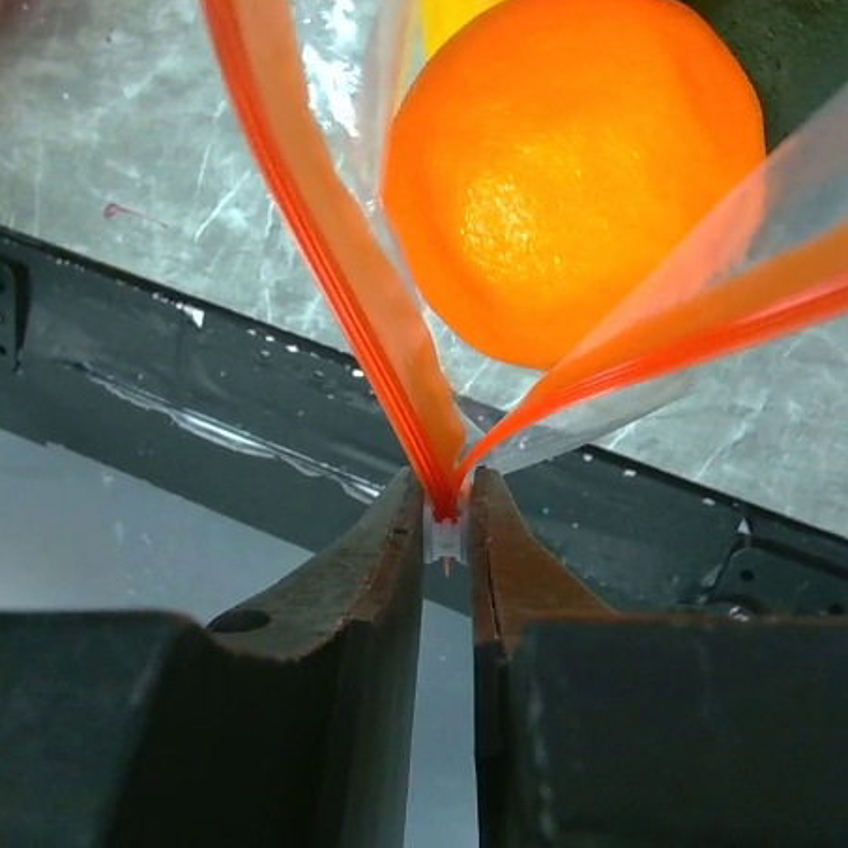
[request] Determine whether the orange at column 583, row 118 is narrower than 3 centimetres. True or false?
[reply] False
[request] If I'm looking through this camera, how far away is the orange at column 583, row 118? Use centimetres.
[reply] 11.9
